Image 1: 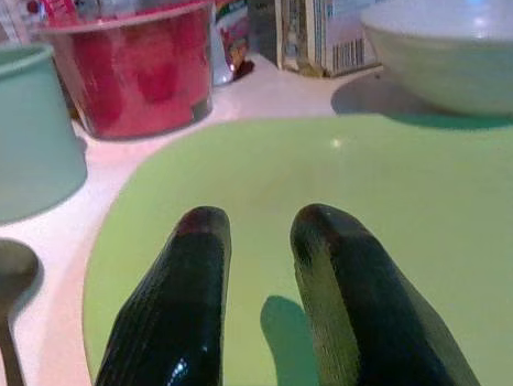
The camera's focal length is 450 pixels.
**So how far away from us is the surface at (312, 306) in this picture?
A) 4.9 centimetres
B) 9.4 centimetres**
B

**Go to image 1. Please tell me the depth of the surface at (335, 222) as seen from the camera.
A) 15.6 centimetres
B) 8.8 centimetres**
B

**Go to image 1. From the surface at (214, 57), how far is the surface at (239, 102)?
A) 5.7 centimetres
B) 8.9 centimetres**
A

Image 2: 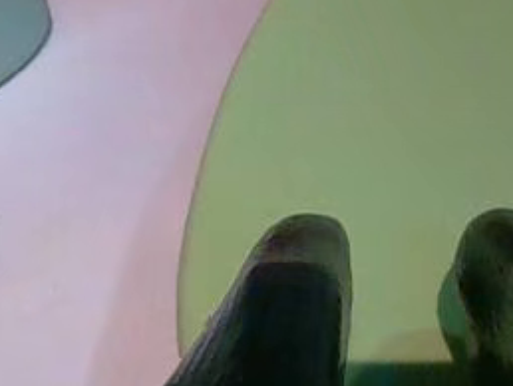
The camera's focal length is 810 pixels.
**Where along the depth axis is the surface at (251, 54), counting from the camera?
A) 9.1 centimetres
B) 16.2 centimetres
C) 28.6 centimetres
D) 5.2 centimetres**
B

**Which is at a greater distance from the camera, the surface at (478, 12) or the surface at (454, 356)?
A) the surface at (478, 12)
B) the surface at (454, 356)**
A

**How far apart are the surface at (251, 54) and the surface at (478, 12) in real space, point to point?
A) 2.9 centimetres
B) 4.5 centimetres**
B

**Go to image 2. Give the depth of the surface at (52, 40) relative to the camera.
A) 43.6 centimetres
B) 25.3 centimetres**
B

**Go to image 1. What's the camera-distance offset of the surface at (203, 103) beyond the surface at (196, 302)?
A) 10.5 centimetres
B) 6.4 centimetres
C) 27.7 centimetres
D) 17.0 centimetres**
C

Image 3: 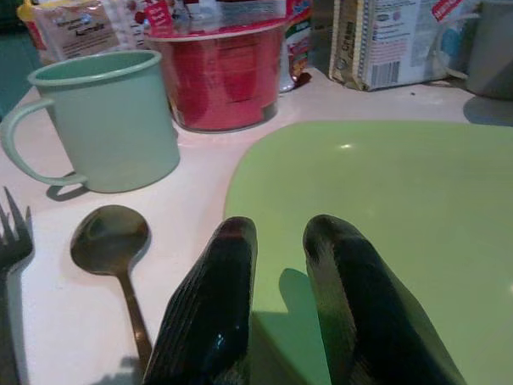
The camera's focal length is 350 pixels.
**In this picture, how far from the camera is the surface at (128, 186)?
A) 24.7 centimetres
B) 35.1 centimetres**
A

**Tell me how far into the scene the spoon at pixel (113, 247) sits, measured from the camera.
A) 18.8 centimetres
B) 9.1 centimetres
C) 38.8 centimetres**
A

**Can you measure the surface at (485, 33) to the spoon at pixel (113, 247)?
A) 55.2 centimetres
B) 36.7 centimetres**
B

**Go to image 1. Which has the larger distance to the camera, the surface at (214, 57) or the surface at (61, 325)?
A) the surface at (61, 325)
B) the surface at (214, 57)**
B

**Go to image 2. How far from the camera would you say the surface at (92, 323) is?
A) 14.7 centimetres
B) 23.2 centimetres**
A

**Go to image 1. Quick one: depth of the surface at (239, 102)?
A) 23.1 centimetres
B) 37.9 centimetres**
B

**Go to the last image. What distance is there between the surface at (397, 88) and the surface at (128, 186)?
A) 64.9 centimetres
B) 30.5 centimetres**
B

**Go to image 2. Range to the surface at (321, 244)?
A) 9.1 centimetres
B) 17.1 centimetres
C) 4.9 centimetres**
A

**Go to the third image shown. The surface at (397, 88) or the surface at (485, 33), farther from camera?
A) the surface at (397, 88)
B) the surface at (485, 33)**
A

